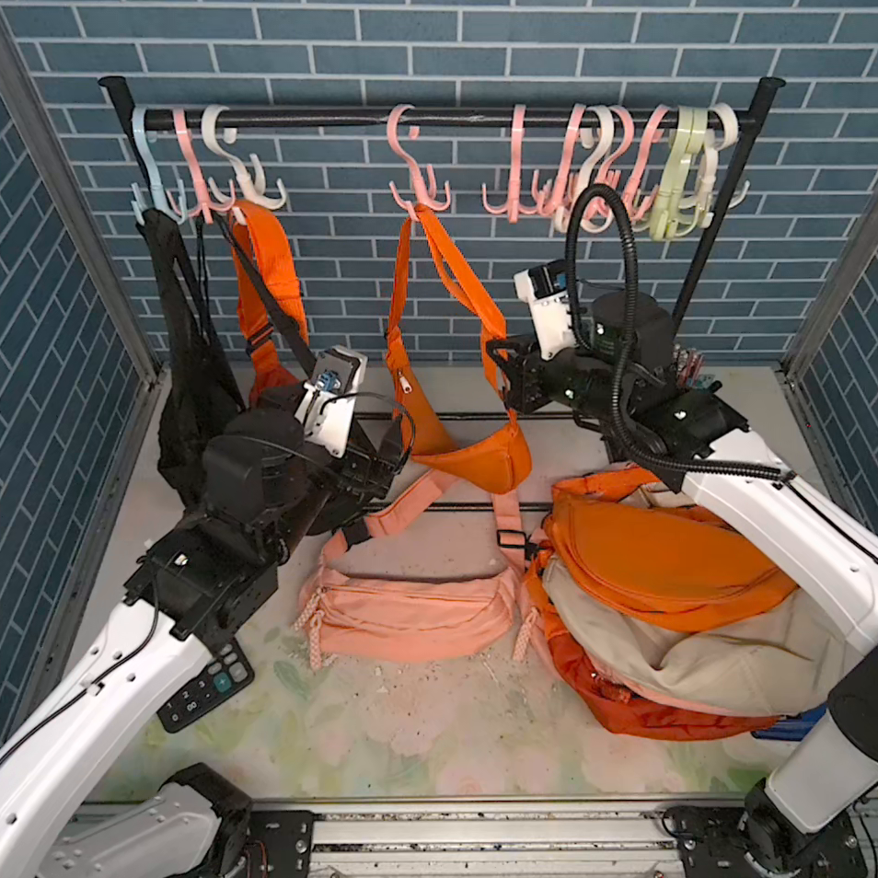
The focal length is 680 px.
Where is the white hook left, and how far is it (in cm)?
(245, 188), 72.6 cm
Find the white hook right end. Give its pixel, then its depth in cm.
(722, 124), 65.6 cm
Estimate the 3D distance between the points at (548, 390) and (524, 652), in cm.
38.8
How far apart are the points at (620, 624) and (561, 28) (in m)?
0.718
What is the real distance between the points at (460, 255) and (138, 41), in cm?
51.2
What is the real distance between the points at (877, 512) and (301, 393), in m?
0.916
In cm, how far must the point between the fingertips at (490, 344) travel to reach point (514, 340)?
5.9
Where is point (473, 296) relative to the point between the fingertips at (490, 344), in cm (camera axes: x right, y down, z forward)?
-2.1, -4.8, -3.3
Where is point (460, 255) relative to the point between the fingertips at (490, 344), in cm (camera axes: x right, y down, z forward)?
-3.5, -9.2, -3.5
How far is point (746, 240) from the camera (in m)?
1.079
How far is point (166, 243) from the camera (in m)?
0.709
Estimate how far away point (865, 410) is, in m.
1.079
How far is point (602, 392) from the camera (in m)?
0.633
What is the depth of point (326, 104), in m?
0.899
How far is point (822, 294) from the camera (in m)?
1.148
